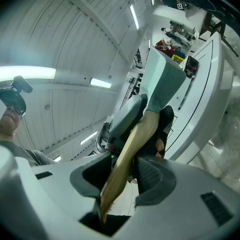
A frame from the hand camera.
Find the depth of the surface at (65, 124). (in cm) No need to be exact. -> ~199 cm
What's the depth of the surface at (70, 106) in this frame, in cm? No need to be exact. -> ~186 cm
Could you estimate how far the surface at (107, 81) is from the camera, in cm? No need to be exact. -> ~286 cm
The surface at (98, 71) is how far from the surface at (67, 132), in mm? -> ~2355 mm
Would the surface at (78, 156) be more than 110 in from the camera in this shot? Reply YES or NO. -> YES
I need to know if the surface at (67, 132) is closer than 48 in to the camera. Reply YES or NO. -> NO
